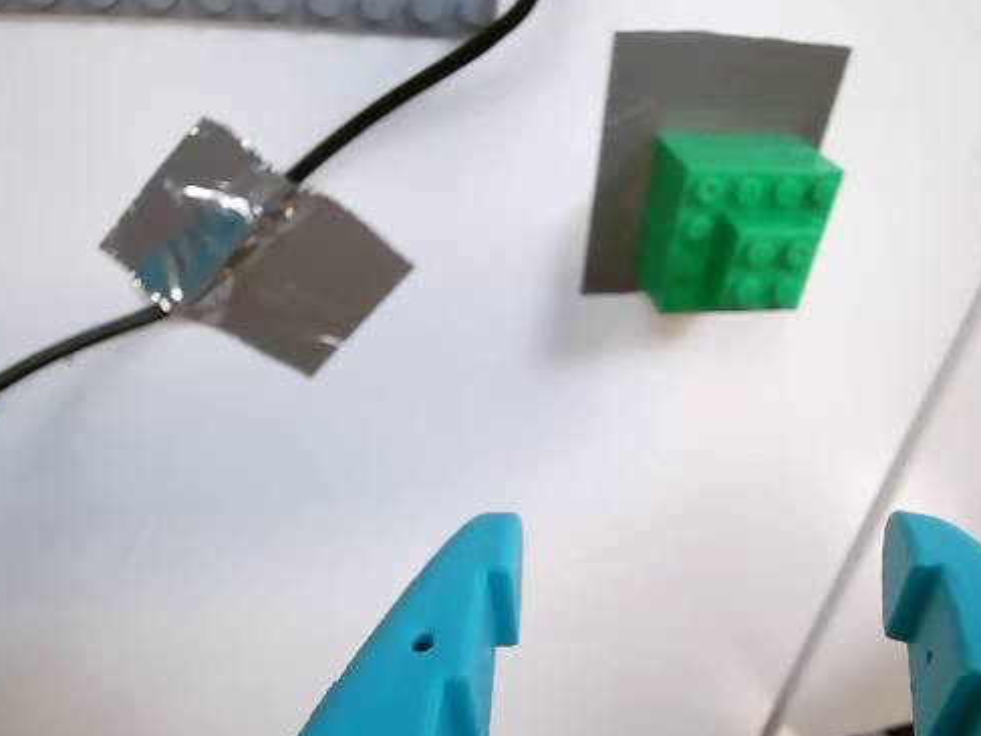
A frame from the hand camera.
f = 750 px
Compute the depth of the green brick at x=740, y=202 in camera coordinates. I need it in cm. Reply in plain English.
In this image, the depth of the green brick at x=740, y=202 is roughly 13.0cm.
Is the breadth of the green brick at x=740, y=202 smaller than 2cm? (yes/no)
No
